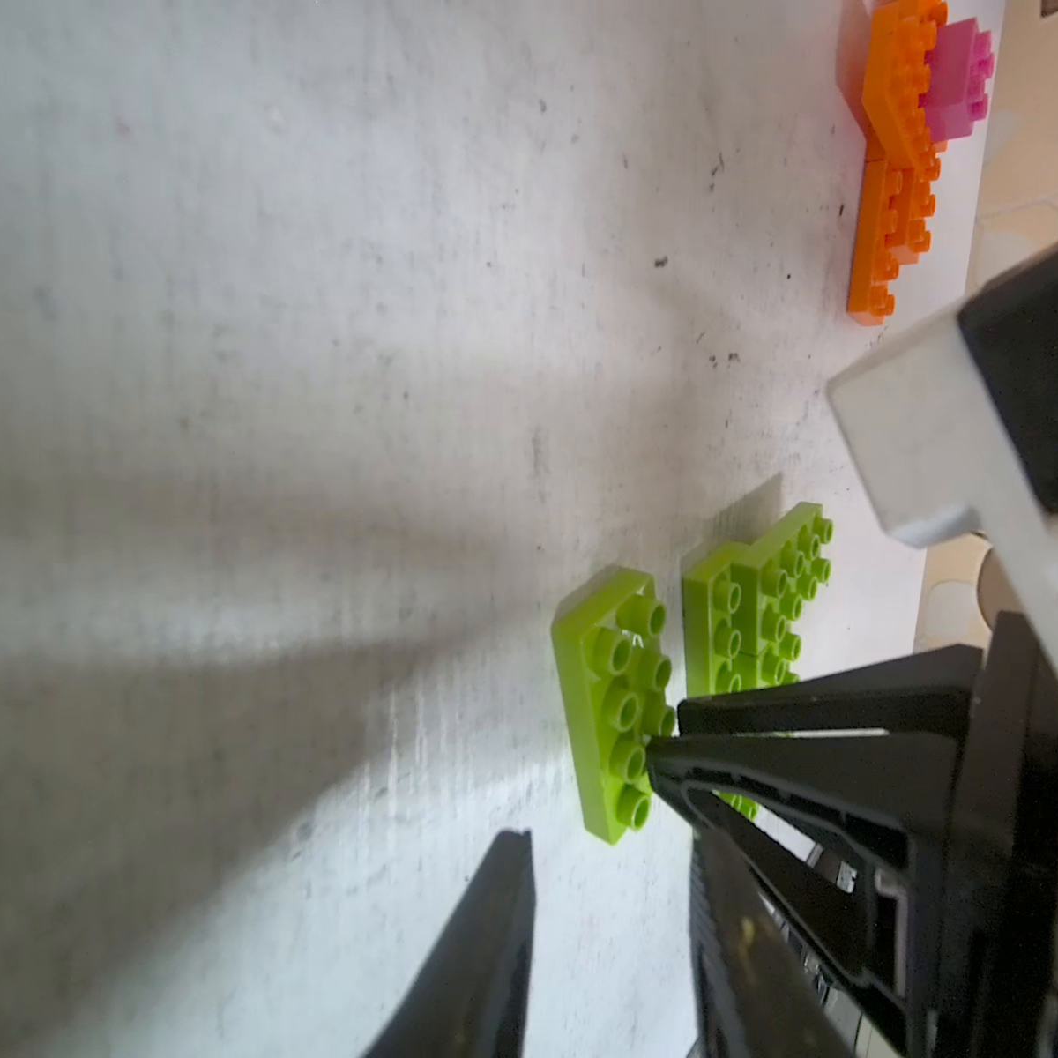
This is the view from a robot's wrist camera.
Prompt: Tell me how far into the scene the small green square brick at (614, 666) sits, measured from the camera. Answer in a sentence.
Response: The range from the camera to the small green square brick at (614, 666) is 142 millimetres.

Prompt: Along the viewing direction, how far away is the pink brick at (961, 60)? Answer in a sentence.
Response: The estimated depth of the pink brick at (961, 60) from the camera is 249 millimetres.

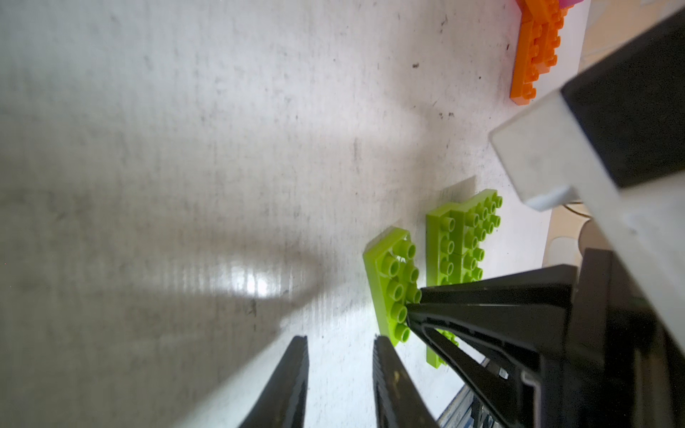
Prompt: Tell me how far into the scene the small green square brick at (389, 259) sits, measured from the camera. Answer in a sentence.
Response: The range from the camera to the small green square brick at (389, 259) is 128 millimetres.

